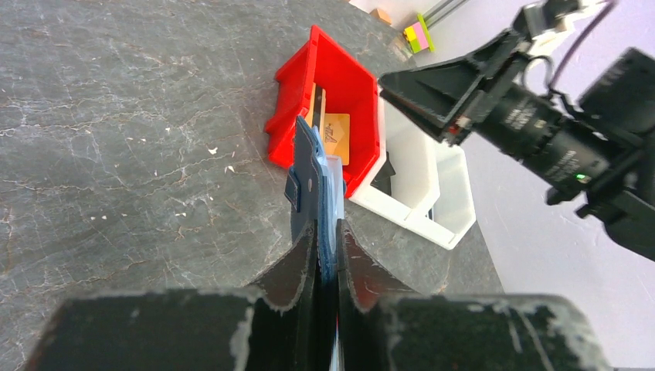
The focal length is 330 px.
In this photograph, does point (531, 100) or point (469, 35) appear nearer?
point (531, 100)

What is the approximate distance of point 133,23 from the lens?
0.328m

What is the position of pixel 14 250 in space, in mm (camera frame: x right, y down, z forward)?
(-204, 41, 212)

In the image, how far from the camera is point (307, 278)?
0.085 metres

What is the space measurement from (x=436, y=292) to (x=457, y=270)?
0.321 feet

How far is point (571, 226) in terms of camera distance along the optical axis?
2.175 feet

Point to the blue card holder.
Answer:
(309, 170)

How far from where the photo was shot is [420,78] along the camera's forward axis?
1.026ft

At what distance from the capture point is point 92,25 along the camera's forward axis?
298mm

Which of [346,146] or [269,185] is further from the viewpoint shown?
[346,146]

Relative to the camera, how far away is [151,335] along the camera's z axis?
33 millimetres

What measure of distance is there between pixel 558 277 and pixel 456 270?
25.6 centimetres

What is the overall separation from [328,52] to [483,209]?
54.4 cm

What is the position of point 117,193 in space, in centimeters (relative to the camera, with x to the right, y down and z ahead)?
(-17.3, 0.6, 26.5)

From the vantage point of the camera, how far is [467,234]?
686 millimetres

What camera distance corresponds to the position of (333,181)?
0.473 feet

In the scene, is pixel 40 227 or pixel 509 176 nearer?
pixel 40 227

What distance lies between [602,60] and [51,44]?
81.9 cm
